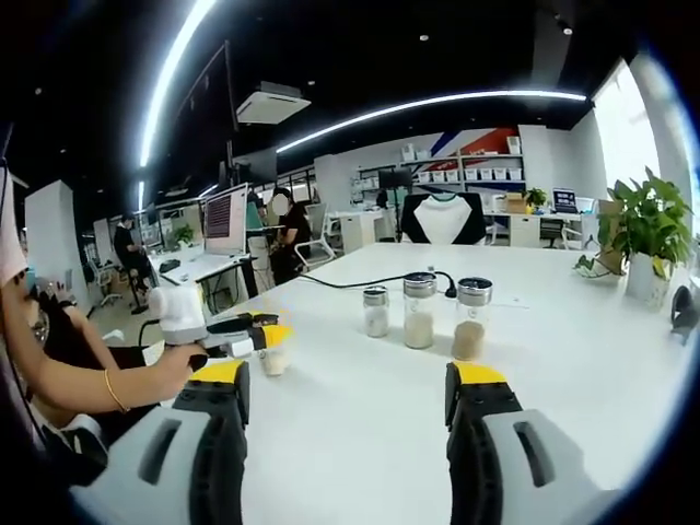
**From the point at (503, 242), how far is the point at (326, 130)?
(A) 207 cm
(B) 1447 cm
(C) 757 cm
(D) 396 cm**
(D) 396 cm

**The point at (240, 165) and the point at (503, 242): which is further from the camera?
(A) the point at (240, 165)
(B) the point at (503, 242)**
(B) the point at (503, 242)

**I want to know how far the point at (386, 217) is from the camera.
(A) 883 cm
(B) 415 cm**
(B) 415 cm

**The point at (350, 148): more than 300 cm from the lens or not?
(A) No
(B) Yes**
(B) Yes

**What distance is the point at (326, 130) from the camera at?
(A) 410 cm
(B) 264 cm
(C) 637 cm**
(A) 410 cm

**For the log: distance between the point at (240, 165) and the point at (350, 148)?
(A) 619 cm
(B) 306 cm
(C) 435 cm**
(C) 435 cm

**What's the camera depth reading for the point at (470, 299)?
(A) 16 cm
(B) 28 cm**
(B) 28 cm

